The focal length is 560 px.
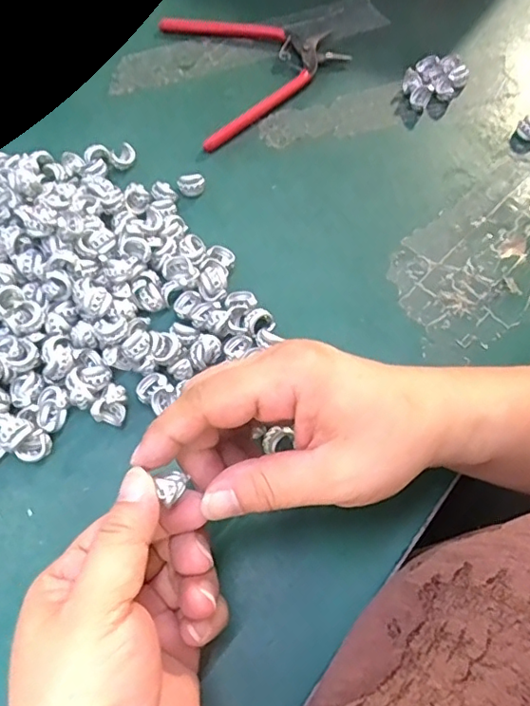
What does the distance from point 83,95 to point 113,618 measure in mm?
372

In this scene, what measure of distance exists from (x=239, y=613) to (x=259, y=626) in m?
0.011

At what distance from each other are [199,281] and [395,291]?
0.388 ft

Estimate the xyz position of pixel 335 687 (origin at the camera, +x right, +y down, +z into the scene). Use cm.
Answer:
(3.0, 14.0, 23.2)

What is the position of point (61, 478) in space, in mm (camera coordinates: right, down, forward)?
(-105, 65, 285)

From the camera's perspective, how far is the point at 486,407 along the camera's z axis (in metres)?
0.226

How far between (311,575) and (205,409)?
0.363 ft

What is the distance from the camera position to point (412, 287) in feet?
1.111

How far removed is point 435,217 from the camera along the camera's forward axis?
36.3cm

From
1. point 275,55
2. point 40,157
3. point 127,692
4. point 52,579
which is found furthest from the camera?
point 275,55

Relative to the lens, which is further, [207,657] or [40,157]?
[40,157]

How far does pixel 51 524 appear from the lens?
27.5 cm

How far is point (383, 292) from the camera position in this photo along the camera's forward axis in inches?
13.28

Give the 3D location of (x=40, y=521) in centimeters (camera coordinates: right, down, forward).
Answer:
(-11.2, 8.4, 27.6)

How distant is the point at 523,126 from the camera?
0.391 meters

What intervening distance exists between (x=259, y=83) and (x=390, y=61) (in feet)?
0.341

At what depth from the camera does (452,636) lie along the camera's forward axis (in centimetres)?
18.1

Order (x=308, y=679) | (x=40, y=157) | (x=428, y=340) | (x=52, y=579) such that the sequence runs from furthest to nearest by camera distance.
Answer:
(x=40, y=157), (x=428, y=340), (x=308, y=679), (x=52, y=579)

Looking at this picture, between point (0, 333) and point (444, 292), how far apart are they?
25.9 cm

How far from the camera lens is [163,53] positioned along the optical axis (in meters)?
0.432

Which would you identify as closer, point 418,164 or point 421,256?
point 421,256

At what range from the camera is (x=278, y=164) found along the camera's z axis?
38.1 cm

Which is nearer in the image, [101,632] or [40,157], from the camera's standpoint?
[101,632]
